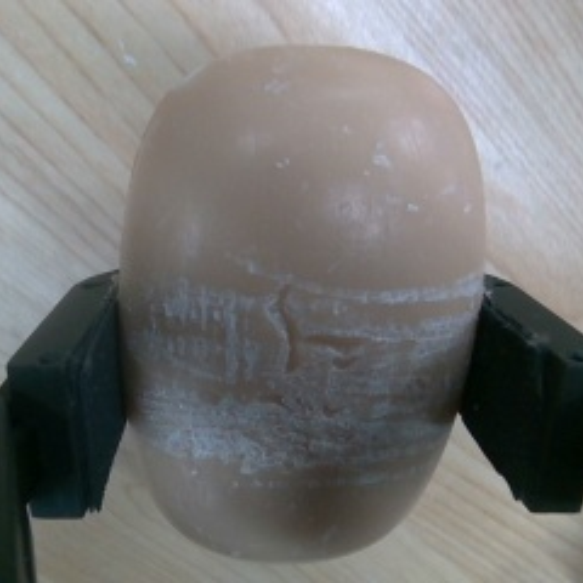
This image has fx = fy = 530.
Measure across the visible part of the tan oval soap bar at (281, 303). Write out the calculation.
Real size ≈ 5.5 cm
Edges: (120, 303), (479, 303)
Size in the image = 479 − 120 = 359 px
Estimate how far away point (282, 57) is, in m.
0.07
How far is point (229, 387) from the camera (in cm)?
7.4
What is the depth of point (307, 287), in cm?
6.9
